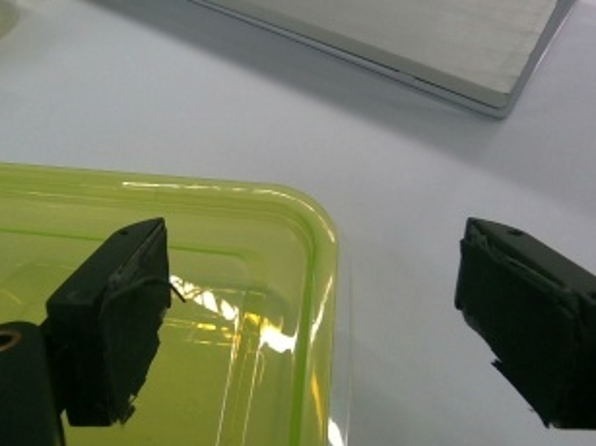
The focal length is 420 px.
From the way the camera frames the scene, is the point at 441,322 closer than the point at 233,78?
Yes

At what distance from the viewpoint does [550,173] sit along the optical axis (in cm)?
21.3

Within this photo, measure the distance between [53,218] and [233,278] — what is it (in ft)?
0.297

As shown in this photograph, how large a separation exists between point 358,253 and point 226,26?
196 mm

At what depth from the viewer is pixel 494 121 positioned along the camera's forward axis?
0.233 meters

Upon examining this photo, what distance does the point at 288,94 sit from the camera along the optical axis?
24.7 centimetres

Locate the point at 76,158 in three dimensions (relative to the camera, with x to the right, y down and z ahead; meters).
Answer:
(-0.118, -0.035, 0.218)

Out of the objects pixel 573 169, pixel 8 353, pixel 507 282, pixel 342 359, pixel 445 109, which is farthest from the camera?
pixel 445 109

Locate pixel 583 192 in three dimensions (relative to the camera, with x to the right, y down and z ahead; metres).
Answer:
(0.135, -0.014, 0.206)

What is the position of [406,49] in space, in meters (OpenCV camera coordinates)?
(0.062, -0.100, 0.246)

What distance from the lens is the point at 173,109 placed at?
240 millimetres

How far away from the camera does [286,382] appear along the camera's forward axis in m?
0.155

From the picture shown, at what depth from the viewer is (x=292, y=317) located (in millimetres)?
169

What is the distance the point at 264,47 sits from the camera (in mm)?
273

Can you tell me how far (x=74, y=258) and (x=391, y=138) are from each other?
16.6cm

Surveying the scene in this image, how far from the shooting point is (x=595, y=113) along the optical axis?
23.7 centimetres

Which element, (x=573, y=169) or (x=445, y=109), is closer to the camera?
(x=573, y=169)

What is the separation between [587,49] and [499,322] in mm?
264

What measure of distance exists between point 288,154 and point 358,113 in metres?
0.049

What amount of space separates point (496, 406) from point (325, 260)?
8.2 centimetres

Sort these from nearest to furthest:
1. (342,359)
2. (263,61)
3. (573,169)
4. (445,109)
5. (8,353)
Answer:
(8,353)
(342,359)
(573,169)
(445,109)
(263,61)

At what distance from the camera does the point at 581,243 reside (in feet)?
0.624

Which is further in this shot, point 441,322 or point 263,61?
point 263,61
